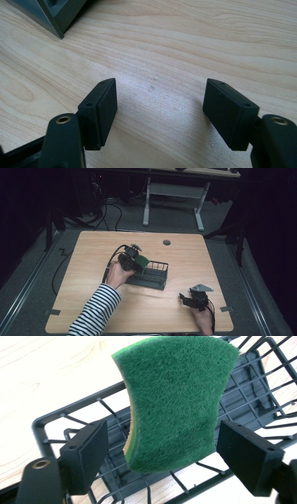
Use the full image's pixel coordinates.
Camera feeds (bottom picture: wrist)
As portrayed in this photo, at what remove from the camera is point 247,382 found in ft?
0.545

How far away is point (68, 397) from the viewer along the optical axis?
21.0 centimetres

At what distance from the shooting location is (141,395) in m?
0.087

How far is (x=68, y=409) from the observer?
104 millimetres

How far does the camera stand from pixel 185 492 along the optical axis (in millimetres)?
100

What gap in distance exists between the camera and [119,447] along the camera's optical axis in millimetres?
172

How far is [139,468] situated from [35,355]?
229 millimetres

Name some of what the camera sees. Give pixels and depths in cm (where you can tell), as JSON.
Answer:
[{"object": "green scouring sponge", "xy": [171, 402], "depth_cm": 9.3}, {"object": "dark wire basket", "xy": [76, 405]}]

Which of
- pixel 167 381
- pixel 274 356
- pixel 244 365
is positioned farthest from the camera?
pixel 274 356

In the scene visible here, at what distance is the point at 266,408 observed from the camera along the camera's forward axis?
187mm

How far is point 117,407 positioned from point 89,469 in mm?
143

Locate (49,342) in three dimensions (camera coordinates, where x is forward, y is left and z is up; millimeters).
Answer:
(223, 146, 115)

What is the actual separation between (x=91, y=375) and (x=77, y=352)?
0.140 ft

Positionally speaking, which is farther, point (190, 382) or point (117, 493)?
point (117, 493)

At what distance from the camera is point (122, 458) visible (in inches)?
6.82

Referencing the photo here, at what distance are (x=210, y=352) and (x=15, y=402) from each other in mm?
251

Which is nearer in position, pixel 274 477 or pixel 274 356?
pixel 274 477

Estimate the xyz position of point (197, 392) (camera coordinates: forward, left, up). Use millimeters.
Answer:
(96, -31, 18)
